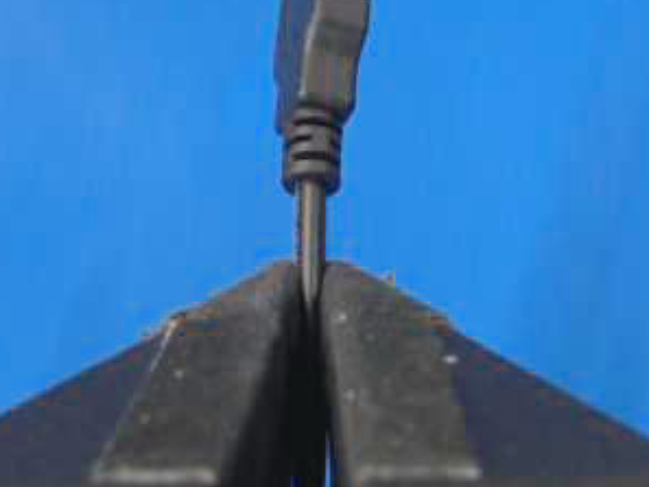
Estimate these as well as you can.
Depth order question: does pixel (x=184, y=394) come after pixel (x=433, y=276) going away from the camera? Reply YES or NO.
NO
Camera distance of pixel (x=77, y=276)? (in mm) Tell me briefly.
Somewhere near 242 millimetres.
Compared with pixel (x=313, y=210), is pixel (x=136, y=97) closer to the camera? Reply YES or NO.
NO
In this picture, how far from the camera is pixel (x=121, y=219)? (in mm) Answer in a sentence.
It's about 246 millimetres away.
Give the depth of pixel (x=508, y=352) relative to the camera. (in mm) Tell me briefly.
About 238 millimetres.
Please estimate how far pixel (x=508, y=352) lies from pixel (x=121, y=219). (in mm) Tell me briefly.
About 70 millimetres apart.
